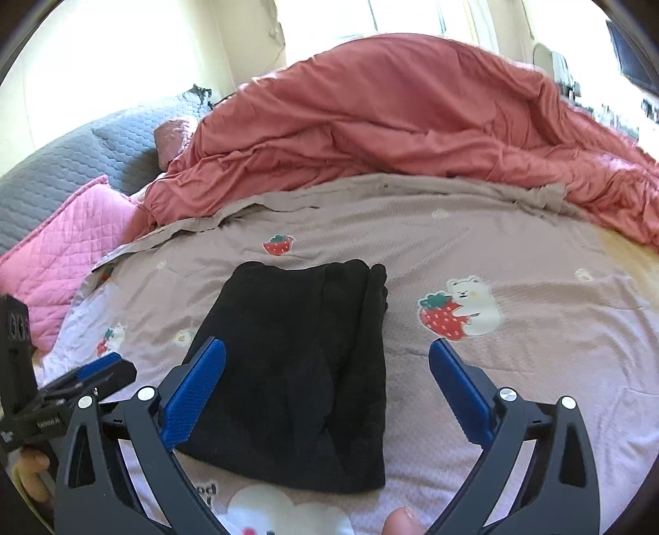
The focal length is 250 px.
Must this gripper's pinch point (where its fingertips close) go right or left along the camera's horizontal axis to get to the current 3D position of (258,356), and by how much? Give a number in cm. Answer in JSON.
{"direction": "left", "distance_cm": 6.1}

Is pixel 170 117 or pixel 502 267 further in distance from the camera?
pixel 170 117

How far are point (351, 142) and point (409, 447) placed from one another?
543 mm

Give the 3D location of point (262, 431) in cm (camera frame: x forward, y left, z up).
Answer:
(16.6, 5.1, -12.7)

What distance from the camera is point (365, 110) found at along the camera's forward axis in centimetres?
45.2

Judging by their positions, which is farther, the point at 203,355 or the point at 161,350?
the point at 161,350

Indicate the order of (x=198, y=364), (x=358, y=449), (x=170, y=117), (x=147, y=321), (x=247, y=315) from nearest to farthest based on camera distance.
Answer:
(x=198, y=364), (x=358, y=449), (x=247, y=315), (x=147, y=321), (x=170, y=117)

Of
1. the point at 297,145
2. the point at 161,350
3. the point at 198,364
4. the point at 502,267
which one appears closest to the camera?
the point at 198,364

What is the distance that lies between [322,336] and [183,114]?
1722 millimetres

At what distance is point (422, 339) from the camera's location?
0.772ft

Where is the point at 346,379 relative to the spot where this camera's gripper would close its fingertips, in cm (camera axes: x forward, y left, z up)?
(4.8, -1.3, -4.5)

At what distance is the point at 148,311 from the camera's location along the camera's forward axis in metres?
0.38

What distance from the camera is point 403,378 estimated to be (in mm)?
211

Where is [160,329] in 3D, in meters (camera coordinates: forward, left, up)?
(0.332, 0.267, -0.093)

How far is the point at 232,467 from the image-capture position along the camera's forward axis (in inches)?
5.93

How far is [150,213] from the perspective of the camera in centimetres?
71.3

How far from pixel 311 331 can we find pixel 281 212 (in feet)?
1.18

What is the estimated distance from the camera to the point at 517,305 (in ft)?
0.72

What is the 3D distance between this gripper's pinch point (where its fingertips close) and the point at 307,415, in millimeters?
63

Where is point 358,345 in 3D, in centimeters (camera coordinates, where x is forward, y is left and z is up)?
(19.5, -2.5, -6.0)

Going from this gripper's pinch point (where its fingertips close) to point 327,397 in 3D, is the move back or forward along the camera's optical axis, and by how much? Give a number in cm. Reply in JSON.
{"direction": "forward", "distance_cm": 2.7}

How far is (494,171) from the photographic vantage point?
1.239ft

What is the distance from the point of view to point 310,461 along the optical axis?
0.13m

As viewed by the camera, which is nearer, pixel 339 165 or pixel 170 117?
pixel 339 165

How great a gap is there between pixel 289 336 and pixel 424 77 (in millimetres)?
565

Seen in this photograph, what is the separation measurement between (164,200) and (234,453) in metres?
0.71

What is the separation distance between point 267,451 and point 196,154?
0.77 metres
